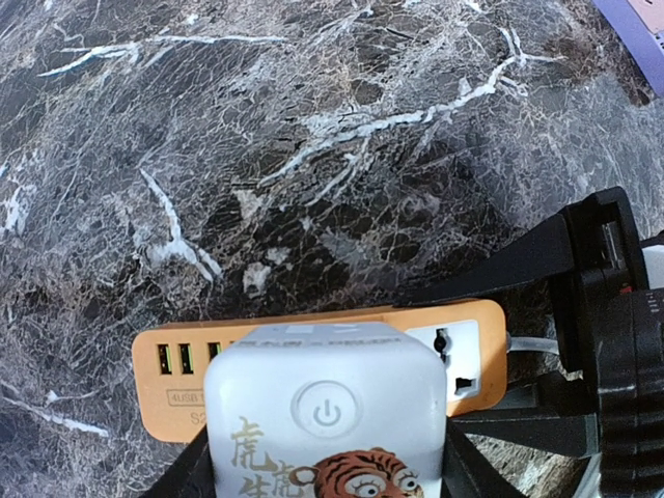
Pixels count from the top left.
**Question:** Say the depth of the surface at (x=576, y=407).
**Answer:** 104 mm

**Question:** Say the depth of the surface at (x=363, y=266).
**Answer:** 167 mm

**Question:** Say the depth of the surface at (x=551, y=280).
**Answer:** 146 mm

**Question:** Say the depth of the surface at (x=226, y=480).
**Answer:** 69 mm

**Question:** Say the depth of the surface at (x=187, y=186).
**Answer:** 166 mm

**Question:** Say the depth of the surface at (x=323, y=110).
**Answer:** 173 mm

